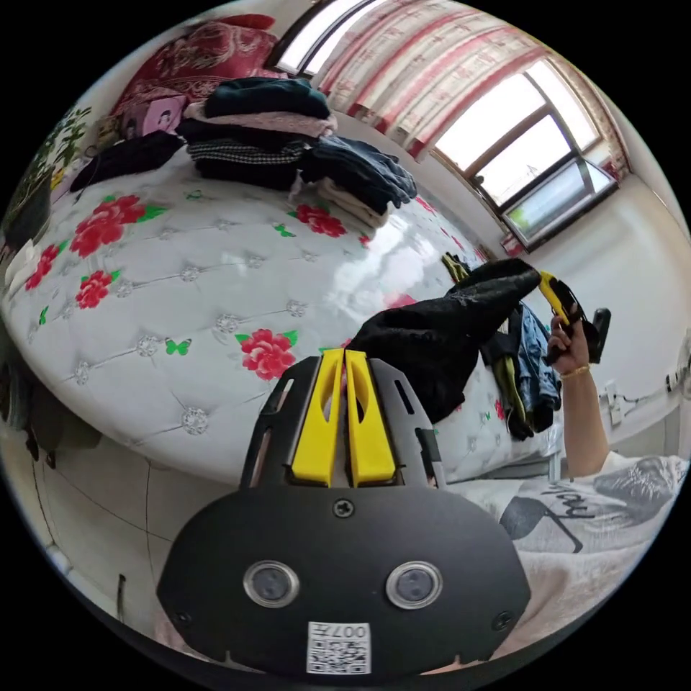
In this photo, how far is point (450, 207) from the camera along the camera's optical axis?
1517mm

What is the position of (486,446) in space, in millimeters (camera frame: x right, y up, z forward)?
(404, -280, 470)

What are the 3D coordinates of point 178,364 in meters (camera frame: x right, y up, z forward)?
(-0.221, -0.017, 0.205)

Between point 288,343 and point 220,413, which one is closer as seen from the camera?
point 220,413

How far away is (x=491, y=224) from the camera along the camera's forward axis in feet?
4.994

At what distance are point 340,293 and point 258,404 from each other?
267 millimetres

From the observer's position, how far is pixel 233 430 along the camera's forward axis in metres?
0.214

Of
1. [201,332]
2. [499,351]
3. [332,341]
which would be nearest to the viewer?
[201,332]

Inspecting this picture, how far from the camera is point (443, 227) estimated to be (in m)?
1.191

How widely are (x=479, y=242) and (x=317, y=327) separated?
236.3 centimetres

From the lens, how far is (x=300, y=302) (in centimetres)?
34.6

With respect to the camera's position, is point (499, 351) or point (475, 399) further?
point (499, 351)

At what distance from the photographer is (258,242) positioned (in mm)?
349

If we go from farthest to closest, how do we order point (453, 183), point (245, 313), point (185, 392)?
point (453, 183), point (245, 313), point (185, 392)

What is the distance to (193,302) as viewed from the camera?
24.7 centimetres

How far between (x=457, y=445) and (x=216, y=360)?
50.3 cm

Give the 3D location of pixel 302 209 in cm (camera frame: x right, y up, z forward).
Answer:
(-12.8, 38.9, 46.6)

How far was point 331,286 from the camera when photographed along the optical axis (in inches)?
15.69

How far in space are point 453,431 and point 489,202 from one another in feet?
7.986

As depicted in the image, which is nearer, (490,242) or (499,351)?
(499,351)

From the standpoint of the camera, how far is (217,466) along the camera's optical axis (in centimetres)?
19.3

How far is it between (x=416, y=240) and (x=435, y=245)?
8.30 inches

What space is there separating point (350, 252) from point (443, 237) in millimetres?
942
